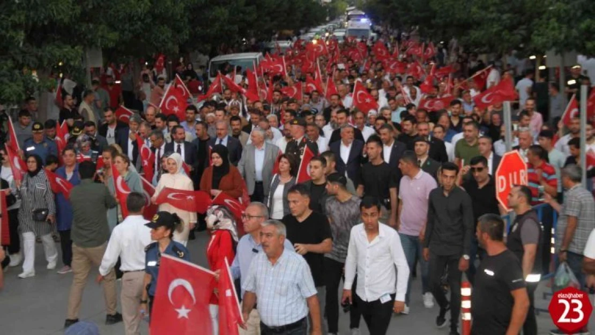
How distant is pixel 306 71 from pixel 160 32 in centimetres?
745

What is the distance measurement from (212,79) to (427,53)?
11.0 metres

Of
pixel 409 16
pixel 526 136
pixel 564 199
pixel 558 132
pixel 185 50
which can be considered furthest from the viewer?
pixel 409 16

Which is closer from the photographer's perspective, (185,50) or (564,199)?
(564,199)

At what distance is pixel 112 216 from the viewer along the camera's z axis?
12578 mm

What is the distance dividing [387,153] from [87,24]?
810 cm

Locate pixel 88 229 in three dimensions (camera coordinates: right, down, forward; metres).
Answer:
(-2.07, 0.61, 10.67)

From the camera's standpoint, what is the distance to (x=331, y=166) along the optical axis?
11016 mm

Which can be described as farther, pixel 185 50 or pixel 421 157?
pixel 185 50

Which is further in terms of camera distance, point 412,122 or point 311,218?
point 412,122

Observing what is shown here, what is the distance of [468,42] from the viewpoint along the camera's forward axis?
33.2 metres

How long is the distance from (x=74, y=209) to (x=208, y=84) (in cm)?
2211

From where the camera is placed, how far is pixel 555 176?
1135cm

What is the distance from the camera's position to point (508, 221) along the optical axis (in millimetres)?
10688

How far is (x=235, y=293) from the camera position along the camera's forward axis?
7.11 meters

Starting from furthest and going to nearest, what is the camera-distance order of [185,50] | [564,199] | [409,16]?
[409,16] → [185,50] → [564,199]

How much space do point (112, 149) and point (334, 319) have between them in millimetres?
3979

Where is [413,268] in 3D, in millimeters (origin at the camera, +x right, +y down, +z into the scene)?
(1243, 1085, 11586)

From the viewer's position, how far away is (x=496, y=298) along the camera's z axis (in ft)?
23.4

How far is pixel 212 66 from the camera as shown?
3403 cm

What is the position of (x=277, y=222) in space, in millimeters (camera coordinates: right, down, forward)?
(-138, 379, 7414)

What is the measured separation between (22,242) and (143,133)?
2281 millimetres

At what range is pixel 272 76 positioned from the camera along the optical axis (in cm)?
2798
